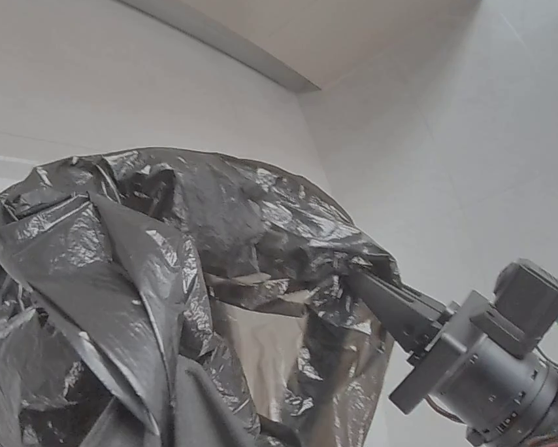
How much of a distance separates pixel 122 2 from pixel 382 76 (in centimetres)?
89.7

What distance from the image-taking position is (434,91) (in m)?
1.07

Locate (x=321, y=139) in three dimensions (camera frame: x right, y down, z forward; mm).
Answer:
(168, -314, 1306)

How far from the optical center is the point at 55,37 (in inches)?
19.03

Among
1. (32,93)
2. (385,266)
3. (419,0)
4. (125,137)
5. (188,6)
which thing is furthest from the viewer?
(419,0)

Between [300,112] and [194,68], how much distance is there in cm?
59.0

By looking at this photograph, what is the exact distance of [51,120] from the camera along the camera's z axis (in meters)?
0.44

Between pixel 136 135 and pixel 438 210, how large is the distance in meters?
0.92

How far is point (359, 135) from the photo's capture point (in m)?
1.22

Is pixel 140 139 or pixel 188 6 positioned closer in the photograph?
pixel 140 139

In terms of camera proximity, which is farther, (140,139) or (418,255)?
(418,255)

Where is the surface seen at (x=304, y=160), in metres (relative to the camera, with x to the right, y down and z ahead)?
(0.091, -0.214, 1.186)

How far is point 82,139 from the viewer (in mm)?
481

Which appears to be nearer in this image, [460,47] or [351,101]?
[460,47]

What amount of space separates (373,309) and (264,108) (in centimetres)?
95.8

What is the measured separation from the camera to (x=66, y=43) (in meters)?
0.50

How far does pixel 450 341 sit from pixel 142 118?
2.065 ft

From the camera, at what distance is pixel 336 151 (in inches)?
50.04

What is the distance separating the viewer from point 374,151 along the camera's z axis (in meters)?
1.19

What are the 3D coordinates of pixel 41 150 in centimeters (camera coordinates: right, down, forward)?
(-35.0, -10.8, 41.3)

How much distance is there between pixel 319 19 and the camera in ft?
2.98

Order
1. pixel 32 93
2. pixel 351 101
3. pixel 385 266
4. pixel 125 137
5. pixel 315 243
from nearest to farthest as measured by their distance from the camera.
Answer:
pixel 315 243, pixel 385 266, pixel 32 93, pixel 125 137, pixel 351 101

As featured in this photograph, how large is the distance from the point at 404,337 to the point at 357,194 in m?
1.04
